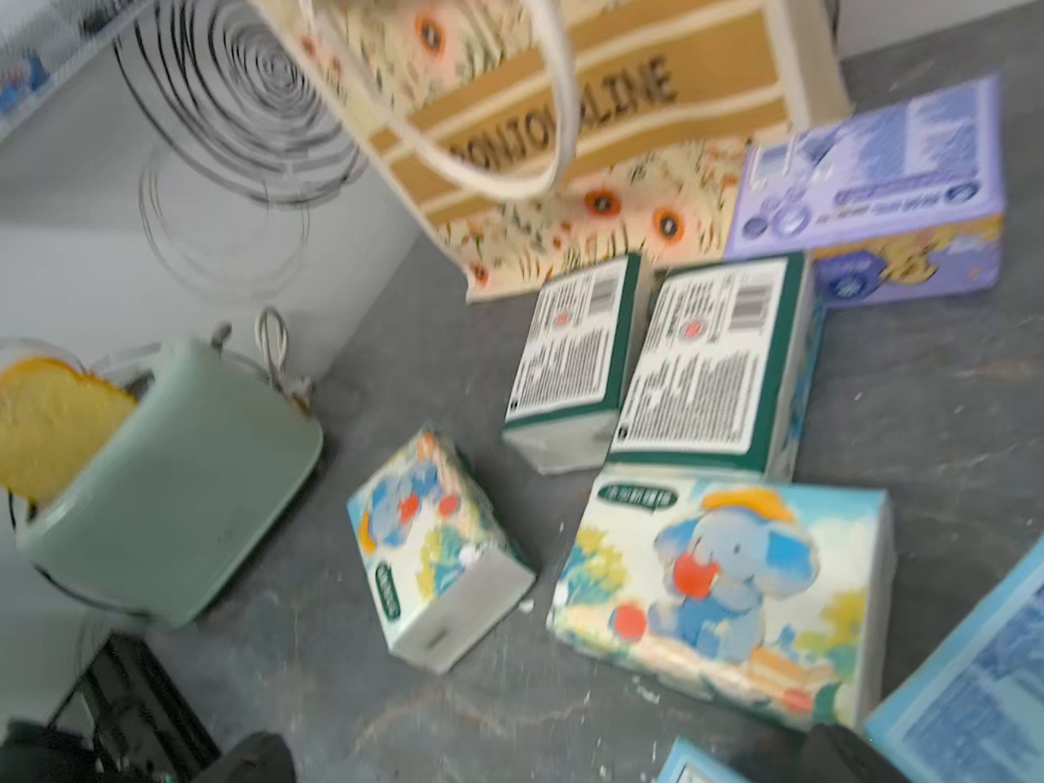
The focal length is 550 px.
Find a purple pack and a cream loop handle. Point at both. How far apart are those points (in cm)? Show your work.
Purple pack: pixel (881, 192), depth ~ 29.8 cm
Cream loop handle: pixel (500, 185), depth ~ 40.9 cm
Difference across the image ~ 22.3 cm
Depth difference = 40.9 - 29.8 = 11.1 cm
Distance = sqrt(difference across the image**2 + depth difference**2) = sqrt(22.3**2 + 11.1**2) = 24.9 cm
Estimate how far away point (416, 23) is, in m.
0.40
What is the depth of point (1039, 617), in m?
0.17
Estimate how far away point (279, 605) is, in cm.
50.1
